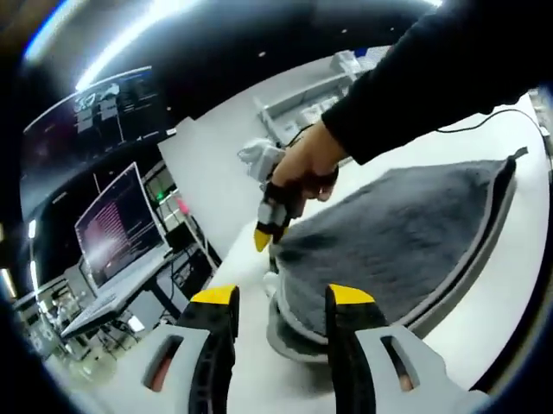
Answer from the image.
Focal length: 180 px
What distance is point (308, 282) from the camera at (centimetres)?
Approximately 19.7 centimetres.

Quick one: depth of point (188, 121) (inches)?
Depth: 102.0 inches.

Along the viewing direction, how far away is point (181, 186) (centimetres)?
265.7 centimetres from the camera.

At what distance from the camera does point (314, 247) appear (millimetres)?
Roughly 281 millimetres.

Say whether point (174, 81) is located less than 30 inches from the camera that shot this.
Nope

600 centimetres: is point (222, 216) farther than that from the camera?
Nope

